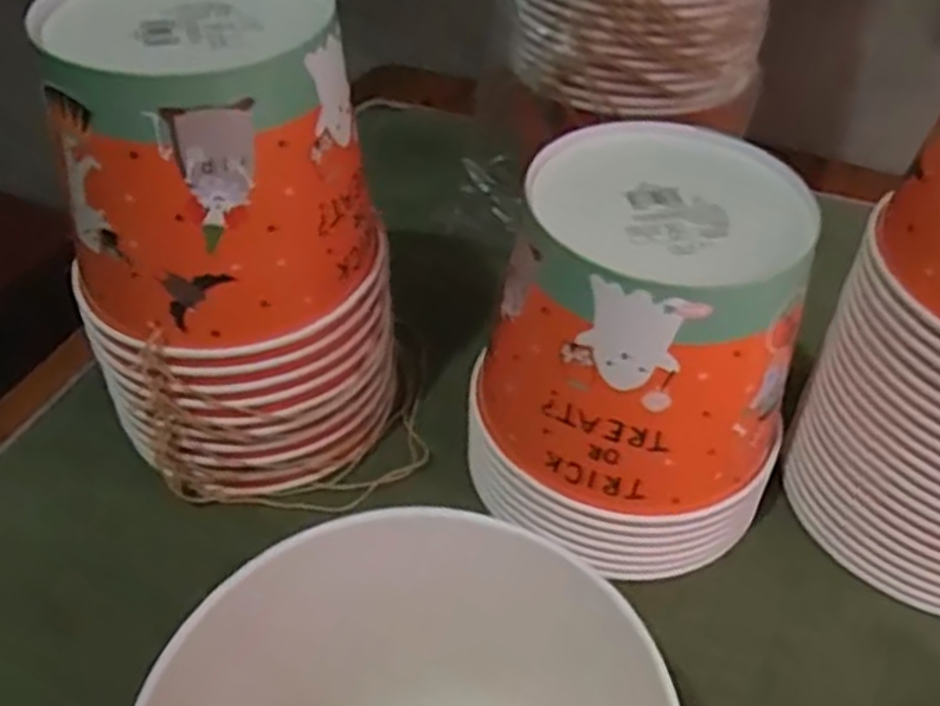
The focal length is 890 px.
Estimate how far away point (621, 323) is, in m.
0.39
